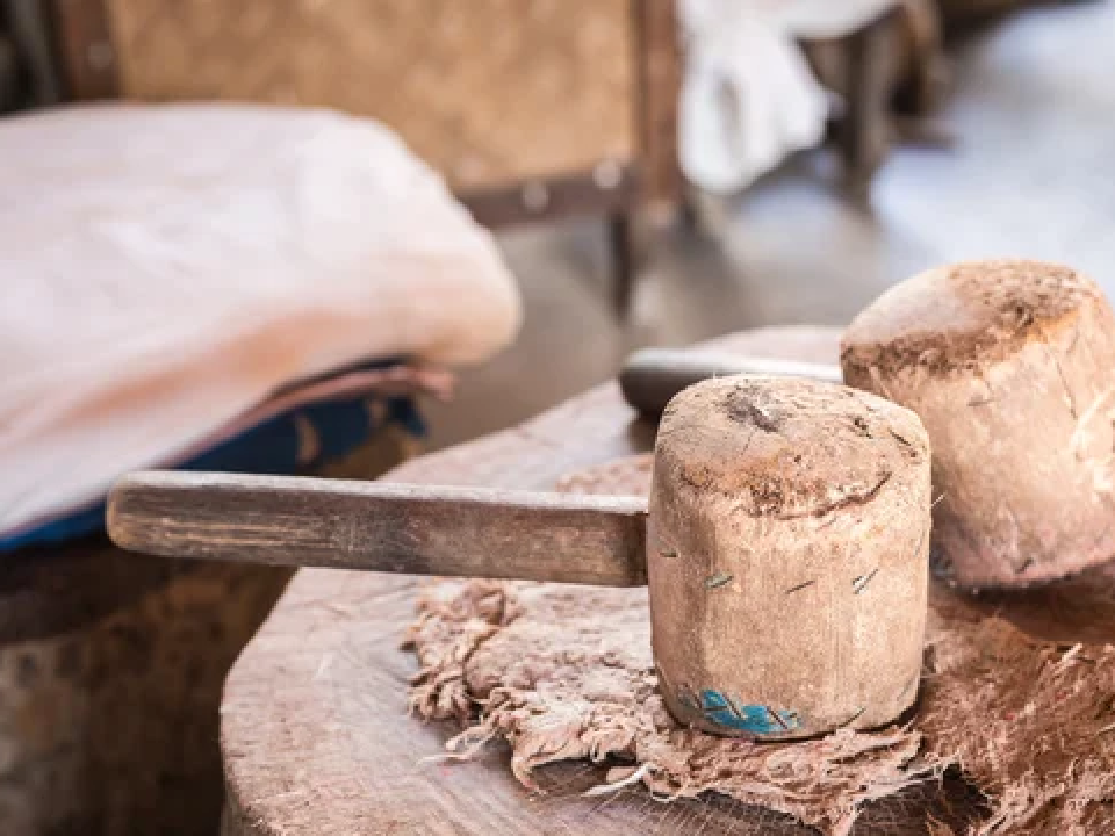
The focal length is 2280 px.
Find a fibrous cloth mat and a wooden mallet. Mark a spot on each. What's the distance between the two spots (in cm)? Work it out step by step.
Fibrous cloth mat: at (972, 716), depth ≈ 102.4 cm
Wooden mallet: at (707, 544), depth ≈ 96.8 cm
Offset across the image ≈ 14.5 cm
Depth offset = 102.4 − 96.8 = 5.6 cm
Straight-line distance = √(offset across the image² + depth offset²) = √(14.5² + 5.6²) = 15.5 cm
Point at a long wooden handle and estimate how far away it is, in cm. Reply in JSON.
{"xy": [382, 528], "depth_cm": 104.8}
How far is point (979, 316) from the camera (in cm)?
105.8
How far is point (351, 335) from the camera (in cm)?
154.3
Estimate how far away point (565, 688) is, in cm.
105.4
